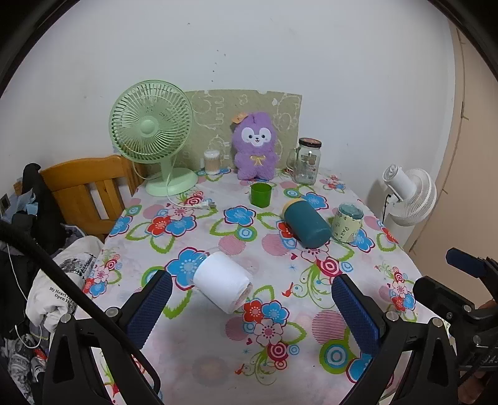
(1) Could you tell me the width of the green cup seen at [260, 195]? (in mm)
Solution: roughly 50 mm
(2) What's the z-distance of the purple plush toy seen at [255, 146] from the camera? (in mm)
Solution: The depth is 548 mm.
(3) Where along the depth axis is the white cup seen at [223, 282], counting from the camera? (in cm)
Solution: Roughly 23.3 cm.
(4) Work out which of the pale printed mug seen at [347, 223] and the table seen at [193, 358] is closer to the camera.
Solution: The table is nearer the lens.
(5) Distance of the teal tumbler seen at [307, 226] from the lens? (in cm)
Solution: Its depth is about 35.3 cm.
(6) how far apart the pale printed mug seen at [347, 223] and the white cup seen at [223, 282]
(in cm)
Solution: I get 26.7 cm.
